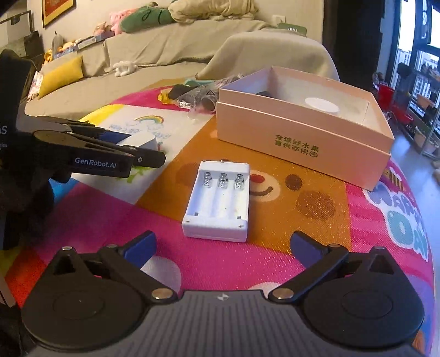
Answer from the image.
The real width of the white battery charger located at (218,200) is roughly 0.048 m.
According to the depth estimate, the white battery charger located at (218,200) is 0.170 m from the camera.
